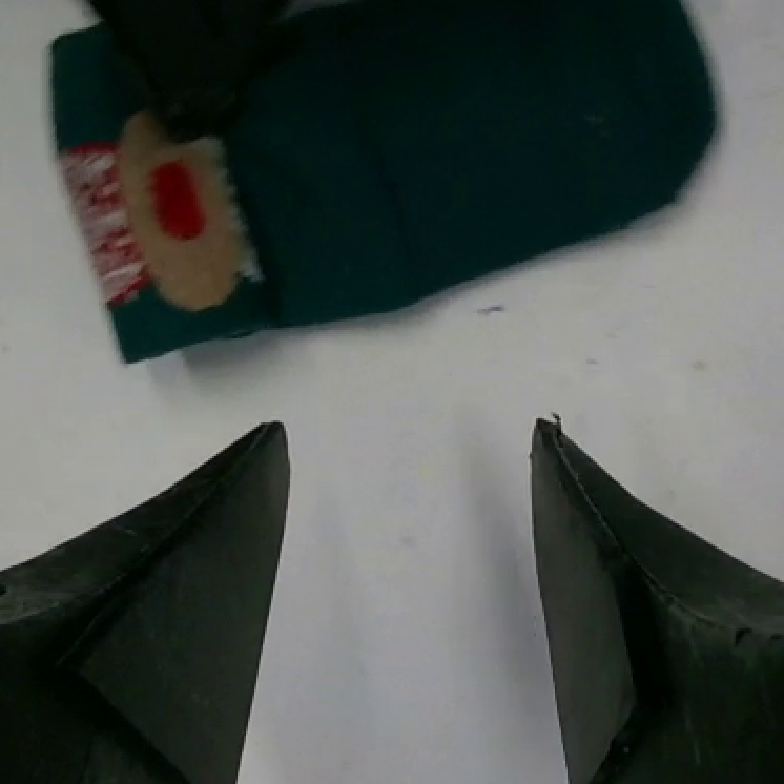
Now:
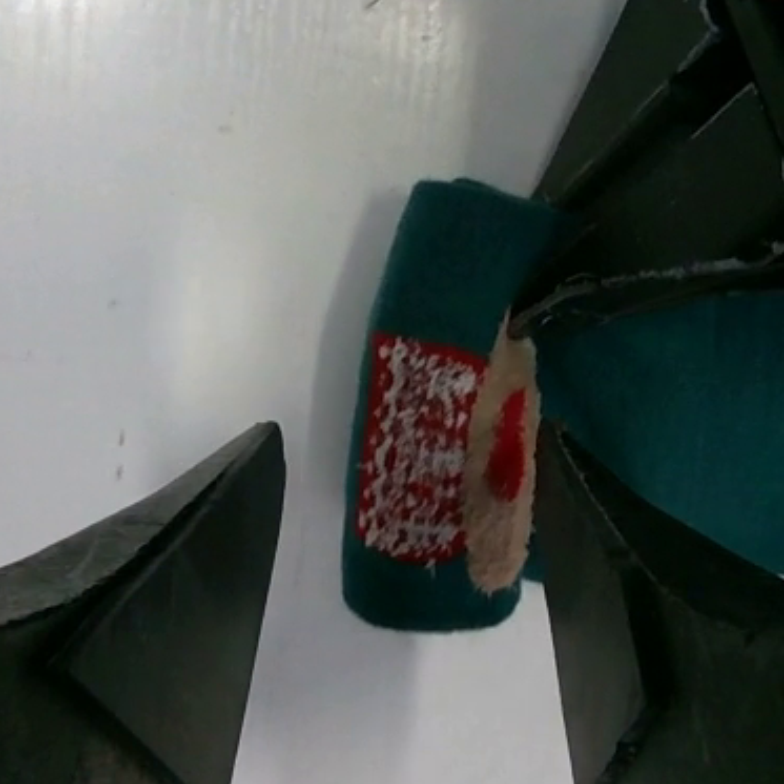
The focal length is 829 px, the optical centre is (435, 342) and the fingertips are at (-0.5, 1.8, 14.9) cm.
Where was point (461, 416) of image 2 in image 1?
[112, 185]
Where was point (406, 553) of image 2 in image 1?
[117, 294]
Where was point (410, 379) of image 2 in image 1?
[77, 177]
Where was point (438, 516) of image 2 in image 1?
[124, 260]
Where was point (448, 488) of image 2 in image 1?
[125, 238]
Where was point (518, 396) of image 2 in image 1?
[172, 166]
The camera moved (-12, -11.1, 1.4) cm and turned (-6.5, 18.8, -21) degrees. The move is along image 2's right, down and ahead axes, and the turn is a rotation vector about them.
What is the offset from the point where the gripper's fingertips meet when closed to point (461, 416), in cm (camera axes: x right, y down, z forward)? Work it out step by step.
In image 1: (112, 185)
Lens distortion: small
With the camera's turn undone = (112, 185) rotated by (6.5, -18.8, 21) degrees = (-152, -147)
Parallax in x = -152 - 461 = -613 px
Pixels from centre = -152 - 435 = -587 px
Depth = (focal length · move right - pixels from centre · move ahead) / parallax = (829 · (-12) - (-587) · 1.4) / (-613) = (-9948 - (-821.8)) / (-613) = -9126.2 / (-613) = 14.9 cm
Right of the camera = (x - centre x) · depth / focal length = (461 - 435) · 14.9 / 829 = 0.5 cm
Down from the camera = (y - centre y) · depth / focal length = (416 - 342) · 14.9 / 829 = 1.3 cm
From the fingertips = (right, down, depth) - fingertips = (0.5, 1.3, 14.9) - (-0.5, 1.8, 14.9) = (1.0, -0.5, 0.0) cm
Between the fingers? yes
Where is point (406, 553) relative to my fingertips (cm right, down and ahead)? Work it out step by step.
In image 1: (117, 294)
Lens distortion: small
With the camera's turn undone = (117, 294) rotated by (6.5, -18.8, 21) degrees = (-190, -15)
Parallax in x = -190 - 406 = -596 px
Pixels from centre = -190 - 435 = -625 px
Depth = (focal length · move right - pixels from centre · move ahead) / parallax = (829 · (-12) - (-625) · 1.4) / (-596) = (-9948 - (-875)) / (-596) = -9073 / (-596) = 15.2 cm
Right of the camera = (x - centre x) · depth / focal length = (406 - 435) · 15.2 / 829 = -0.5 cm
Down from the camera = (y - centre y) · depth / focal length = (553 - 342) · 15.2 / 829 = 3.9 cm
From the fingertips = (right, down, depth) - fingertips = (-0.5, 3.9, 15.2) - (-0.5, 1.8, 14.9) = (0.0, 2.1, 0.3) cm
Between the fingers? maybe
